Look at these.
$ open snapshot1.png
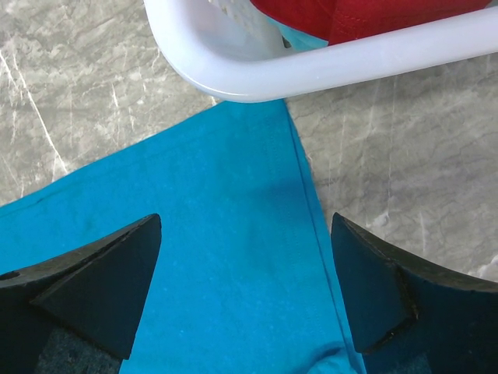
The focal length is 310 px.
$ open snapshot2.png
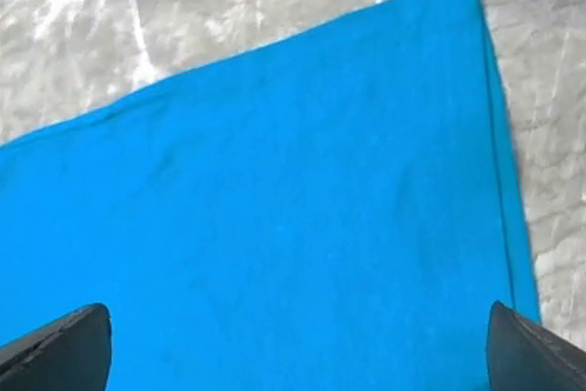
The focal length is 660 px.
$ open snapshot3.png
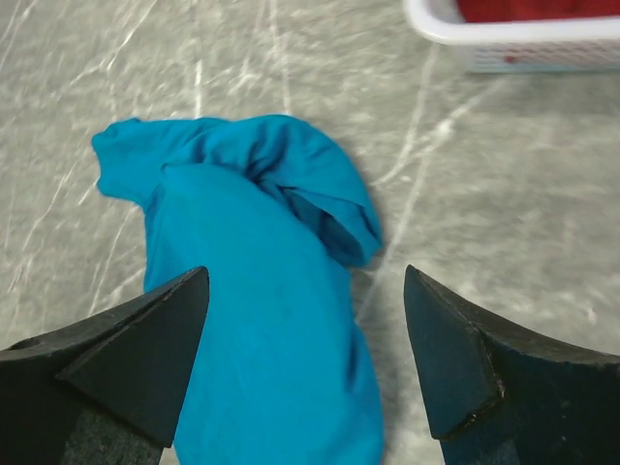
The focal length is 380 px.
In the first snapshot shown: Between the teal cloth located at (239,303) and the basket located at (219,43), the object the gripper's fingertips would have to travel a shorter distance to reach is the basket.
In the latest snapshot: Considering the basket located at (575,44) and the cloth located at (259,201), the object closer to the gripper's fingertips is the cloth.
